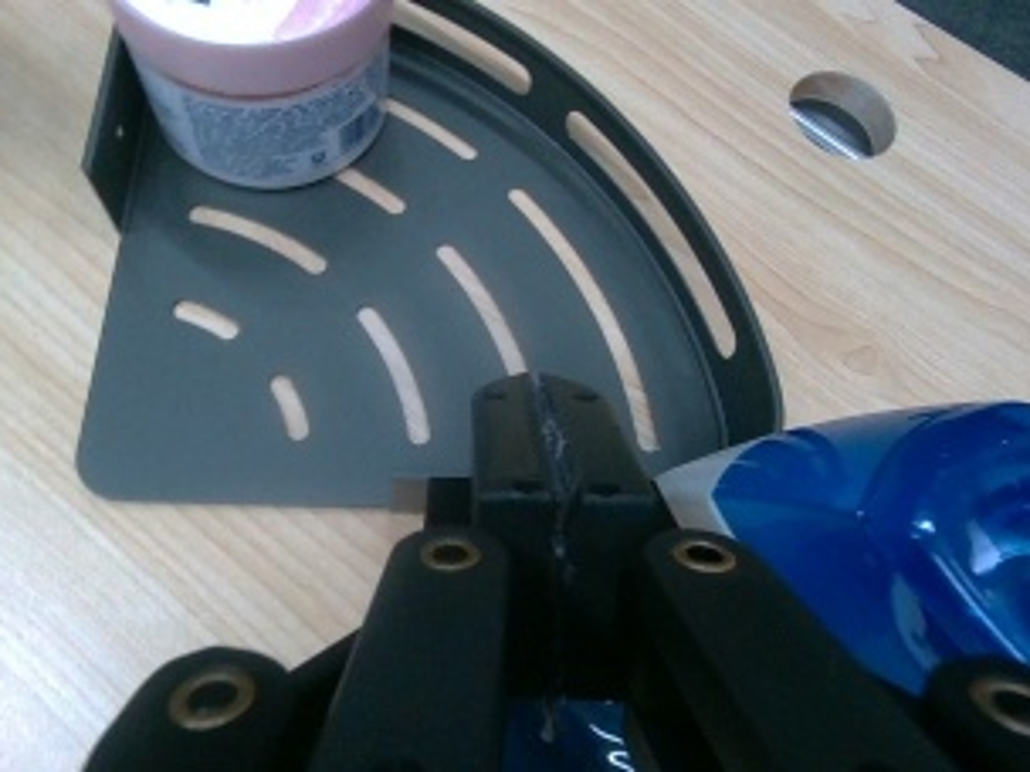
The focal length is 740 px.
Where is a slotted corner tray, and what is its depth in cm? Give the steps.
Pixel: (289, 377)
Edge pixels: (112, 286), (698, 218)
Size in pixels = √((698 - 112)² + (286 - 218)²) = 590 px
Actual size ≈ 20.9 cm
Depth = focal length × actual size / size in pixels = 740 × 20.9 / 590 = 26.2 cm
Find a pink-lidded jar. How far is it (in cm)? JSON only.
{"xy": [262, 72], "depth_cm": 22.7}
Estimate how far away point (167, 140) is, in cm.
27.9
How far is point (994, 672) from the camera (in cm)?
6.1
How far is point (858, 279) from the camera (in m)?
0.299
